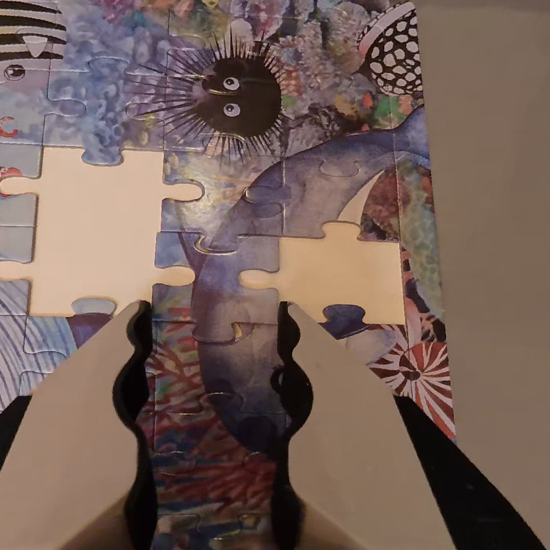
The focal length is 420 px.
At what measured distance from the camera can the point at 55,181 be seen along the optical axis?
162 millimetres

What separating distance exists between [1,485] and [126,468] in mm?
22

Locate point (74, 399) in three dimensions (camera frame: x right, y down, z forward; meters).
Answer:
(-0.045, 0.028, 0.084)

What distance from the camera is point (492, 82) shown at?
21.6cm

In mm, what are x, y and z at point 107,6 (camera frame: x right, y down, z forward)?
(-74, -111, 196)

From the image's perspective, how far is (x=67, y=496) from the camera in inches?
2.40

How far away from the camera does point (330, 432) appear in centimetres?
8.2

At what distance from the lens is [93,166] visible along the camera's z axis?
6.58 inches

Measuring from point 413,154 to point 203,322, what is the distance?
11.3cm

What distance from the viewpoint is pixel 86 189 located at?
0.16 metres

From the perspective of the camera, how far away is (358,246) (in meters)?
0.17

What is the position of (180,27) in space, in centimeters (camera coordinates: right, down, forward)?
(-4.3, -10.1, 19.8)

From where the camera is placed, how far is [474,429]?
0.508 feet

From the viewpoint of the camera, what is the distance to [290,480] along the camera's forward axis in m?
0.07
